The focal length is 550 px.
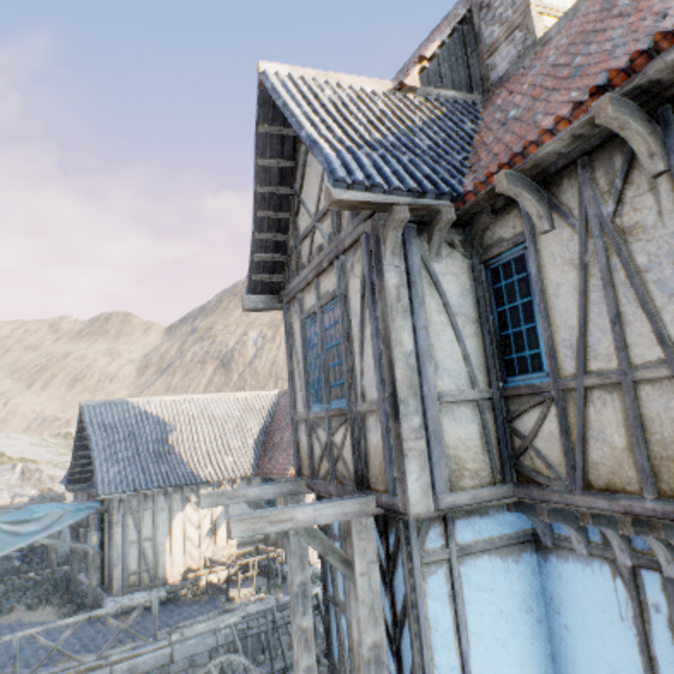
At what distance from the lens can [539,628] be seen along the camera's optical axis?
6.09 meters

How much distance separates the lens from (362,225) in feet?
19.3

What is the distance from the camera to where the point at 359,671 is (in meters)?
5.67

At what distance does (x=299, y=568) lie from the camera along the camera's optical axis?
8.05 meters

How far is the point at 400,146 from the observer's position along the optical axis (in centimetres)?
622

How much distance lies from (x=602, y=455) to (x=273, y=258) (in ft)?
20.0

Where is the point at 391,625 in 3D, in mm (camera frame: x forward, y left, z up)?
(6100, -601, -3051)

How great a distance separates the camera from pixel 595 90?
3766 mm

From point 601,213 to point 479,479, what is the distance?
9.10ft

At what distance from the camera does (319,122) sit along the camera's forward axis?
6.55m

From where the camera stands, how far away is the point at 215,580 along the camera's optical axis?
62.3ft

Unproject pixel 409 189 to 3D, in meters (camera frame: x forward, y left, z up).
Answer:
(5.22, -0.71, 1.45)

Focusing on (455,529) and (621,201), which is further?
(455,529)

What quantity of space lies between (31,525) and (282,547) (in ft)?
25.2

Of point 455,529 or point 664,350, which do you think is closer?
point 664,350

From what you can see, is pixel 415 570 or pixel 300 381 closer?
pixel 415 570

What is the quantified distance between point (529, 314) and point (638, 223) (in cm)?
145

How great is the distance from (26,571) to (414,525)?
23341 millimetres

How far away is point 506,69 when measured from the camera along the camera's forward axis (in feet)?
27.4

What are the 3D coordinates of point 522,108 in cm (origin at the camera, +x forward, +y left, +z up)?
(598, -211, 261)

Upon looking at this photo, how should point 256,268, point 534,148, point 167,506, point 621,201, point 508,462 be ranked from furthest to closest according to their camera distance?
point 167,506 → point 256,268 → point 508,462 → point 534,148 → point 621,201

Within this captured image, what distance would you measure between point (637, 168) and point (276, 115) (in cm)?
561

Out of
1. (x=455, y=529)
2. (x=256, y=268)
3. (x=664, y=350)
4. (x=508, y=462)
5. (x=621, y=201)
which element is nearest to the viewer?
(x=664, y=350)
